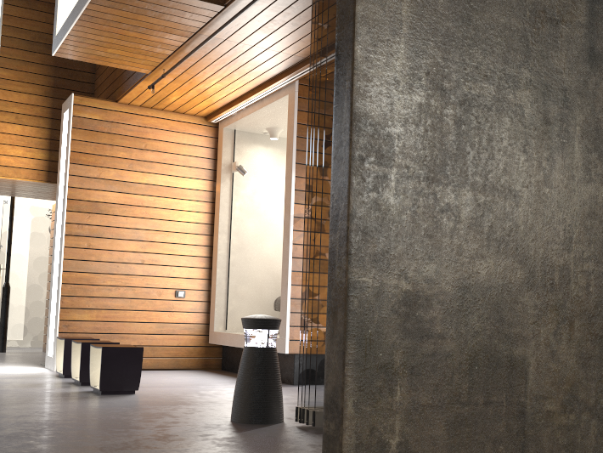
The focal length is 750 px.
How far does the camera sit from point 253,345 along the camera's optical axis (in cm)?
490

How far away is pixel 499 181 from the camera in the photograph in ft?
10.6

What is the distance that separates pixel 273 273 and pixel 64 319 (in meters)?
2.52

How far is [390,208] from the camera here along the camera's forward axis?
2958 mm

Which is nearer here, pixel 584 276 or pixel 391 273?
pixel 391 273

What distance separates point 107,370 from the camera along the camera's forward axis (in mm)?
6118

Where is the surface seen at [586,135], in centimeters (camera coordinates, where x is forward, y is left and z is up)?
(353, -134, 43)

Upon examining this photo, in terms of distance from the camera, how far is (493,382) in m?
3.13

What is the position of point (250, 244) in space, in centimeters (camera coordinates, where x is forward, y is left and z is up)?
(921, 62, -22)

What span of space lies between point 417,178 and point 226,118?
246 inches

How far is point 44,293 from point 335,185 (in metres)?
10.6

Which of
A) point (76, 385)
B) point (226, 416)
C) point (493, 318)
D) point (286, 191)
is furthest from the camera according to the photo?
point (286, 191)

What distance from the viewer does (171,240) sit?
8922 mm

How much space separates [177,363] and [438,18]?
652 centimetres

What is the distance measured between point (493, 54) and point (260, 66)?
4.26 m

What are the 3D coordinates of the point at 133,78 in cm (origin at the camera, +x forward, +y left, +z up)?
(814, 179, 158)

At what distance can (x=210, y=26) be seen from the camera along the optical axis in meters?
6.33

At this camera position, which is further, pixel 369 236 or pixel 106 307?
pixel 106 307

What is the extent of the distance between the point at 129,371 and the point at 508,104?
410 cm

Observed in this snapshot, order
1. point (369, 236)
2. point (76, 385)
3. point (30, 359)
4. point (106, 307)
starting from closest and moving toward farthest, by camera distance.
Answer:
point (369, 236)
point (76, 385)
point (106, 307)
point (30, 359)

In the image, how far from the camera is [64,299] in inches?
326

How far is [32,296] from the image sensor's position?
40.4ft
